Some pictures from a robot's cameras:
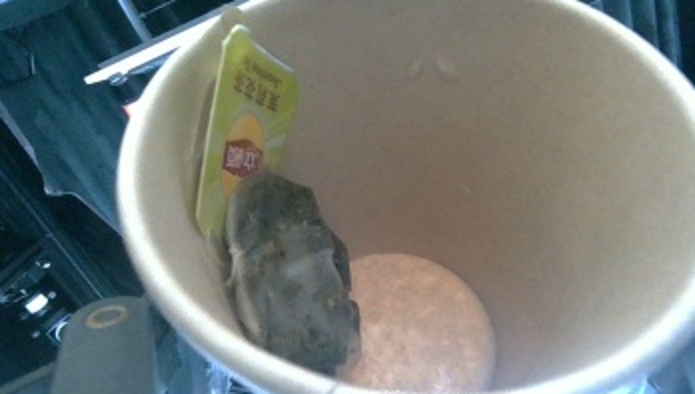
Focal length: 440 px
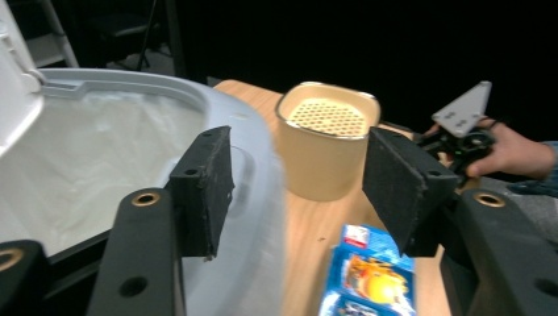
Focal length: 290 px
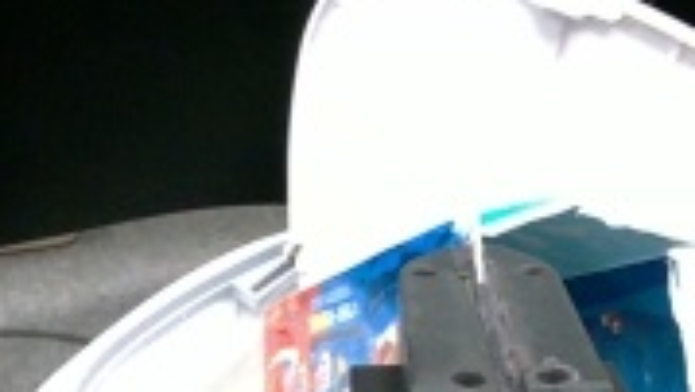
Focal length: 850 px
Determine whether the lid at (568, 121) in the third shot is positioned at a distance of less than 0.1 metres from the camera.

No.

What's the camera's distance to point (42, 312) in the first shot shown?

1.06 metres.

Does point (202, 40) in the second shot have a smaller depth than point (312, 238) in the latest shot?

No.

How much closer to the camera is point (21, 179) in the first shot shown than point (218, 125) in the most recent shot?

0.57 metres.

